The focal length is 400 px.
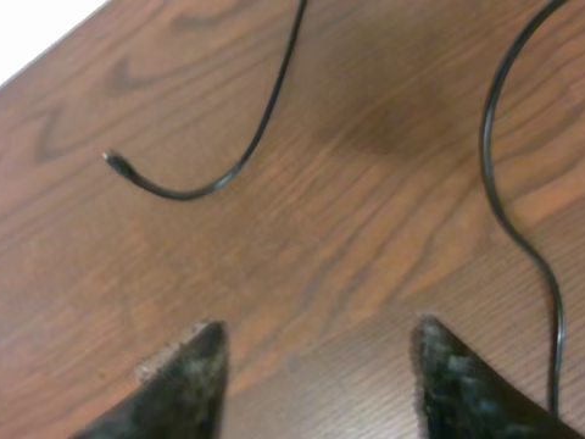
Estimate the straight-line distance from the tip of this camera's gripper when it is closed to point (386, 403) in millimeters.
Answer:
173

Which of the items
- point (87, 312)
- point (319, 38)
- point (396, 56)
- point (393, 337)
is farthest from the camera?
point (87, 312)

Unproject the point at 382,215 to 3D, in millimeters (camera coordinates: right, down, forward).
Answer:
(59, -3, 258)

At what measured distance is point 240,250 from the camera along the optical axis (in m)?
0.287

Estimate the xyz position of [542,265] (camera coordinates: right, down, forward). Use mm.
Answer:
(147, 27, 223)

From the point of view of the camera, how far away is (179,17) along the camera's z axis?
0.336m

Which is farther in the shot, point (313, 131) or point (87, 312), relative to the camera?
point (87, 312)

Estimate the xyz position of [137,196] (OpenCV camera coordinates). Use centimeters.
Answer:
(-12.3, -1.8, 32.2)

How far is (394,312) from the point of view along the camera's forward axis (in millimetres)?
247

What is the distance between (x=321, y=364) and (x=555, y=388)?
0.445 feet

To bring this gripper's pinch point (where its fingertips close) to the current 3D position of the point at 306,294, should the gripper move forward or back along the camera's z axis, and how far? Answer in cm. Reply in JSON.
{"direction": "forward", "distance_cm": 17.2}

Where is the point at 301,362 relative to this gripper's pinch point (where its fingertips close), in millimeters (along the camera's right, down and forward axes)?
(1, 60, 166)

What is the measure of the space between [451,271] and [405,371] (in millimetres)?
68

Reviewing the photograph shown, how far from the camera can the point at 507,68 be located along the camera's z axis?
24.3cm

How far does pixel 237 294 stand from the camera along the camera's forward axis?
11.12 inches

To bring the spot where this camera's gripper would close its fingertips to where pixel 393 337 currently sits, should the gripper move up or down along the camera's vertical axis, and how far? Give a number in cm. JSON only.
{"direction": "down", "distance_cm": 3.9}

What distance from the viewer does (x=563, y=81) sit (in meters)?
0.235

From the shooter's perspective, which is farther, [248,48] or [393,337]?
[248,48]

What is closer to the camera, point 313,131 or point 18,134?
point 313,131

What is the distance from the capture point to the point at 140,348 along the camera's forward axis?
0.300m

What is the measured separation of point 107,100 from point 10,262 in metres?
0.163

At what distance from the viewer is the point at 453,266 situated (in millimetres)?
239

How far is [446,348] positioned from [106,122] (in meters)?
0.344

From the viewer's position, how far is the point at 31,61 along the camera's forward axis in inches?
15.06

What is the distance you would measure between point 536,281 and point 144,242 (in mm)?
274

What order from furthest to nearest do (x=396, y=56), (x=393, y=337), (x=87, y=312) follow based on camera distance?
(x=87, y=312)
(x=396, y=56)
(x=393, y=337)

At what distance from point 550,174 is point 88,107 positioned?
0.362 metres
